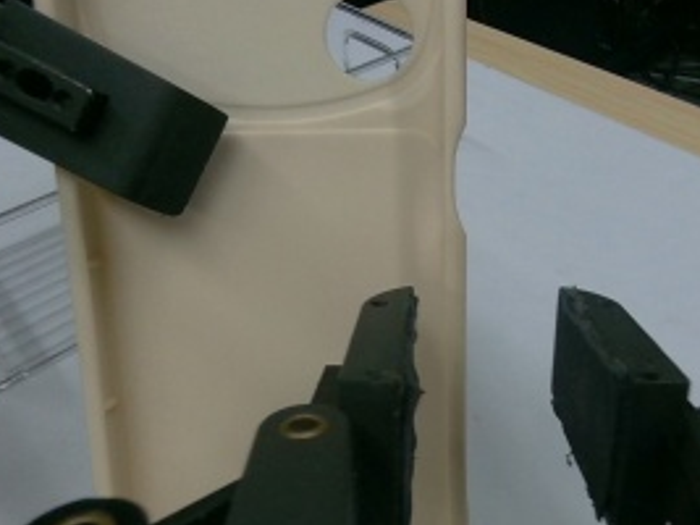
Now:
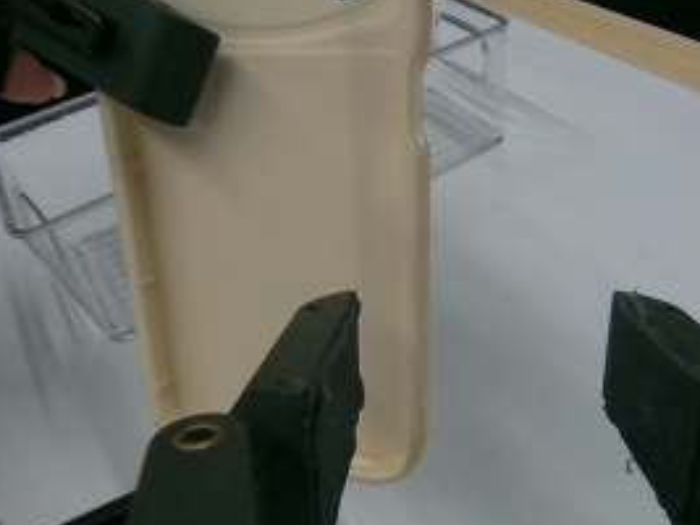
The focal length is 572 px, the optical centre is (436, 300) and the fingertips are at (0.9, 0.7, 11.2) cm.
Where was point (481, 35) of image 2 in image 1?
[394, 55]
